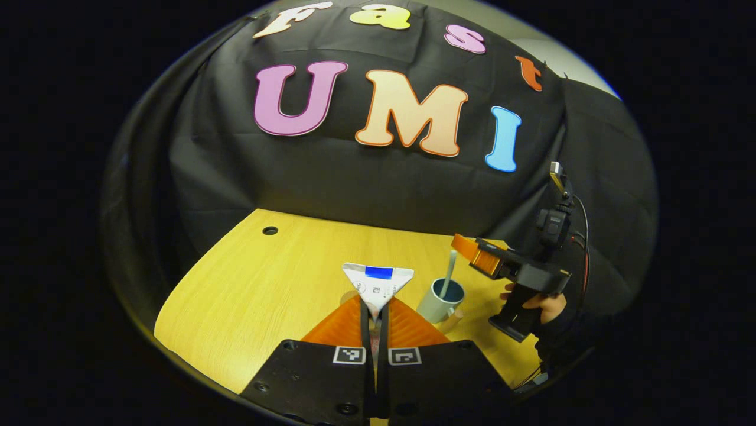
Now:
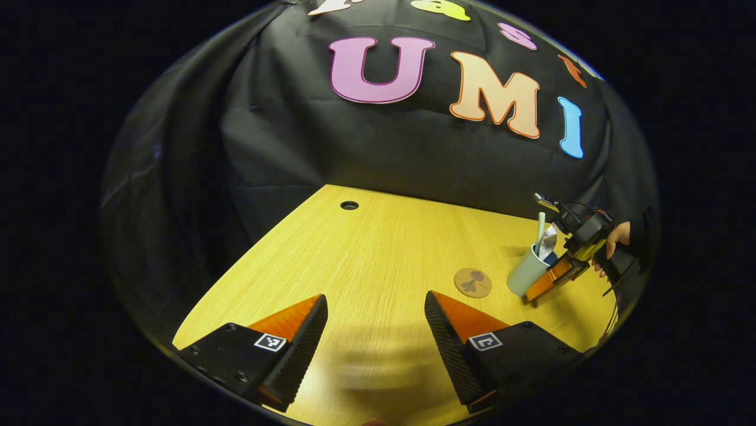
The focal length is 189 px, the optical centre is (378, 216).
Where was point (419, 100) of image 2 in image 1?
[330, 128]
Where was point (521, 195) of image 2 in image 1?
[438, 214]
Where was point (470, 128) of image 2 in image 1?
[379, 152]
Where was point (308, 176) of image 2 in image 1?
[241, 201]
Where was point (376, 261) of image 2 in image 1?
[277, 283]
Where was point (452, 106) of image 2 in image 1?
[358, 133]
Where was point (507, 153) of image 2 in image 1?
[421, 174]
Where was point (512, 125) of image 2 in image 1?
[425, 145]
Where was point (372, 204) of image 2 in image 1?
[290, 229]
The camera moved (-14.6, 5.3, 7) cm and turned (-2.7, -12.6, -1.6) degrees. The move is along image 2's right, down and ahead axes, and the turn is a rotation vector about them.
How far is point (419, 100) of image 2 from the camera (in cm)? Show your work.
Match in image 1: (330, 128)
Lens distortion: too large to triangulate
Depth by eye: about 43.4 cm
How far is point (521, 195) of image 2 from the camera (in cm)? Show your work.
Match in image 1: (438, 214)
Lens distortion: too large to triangulate
Depth by eye: about 54.6 cm
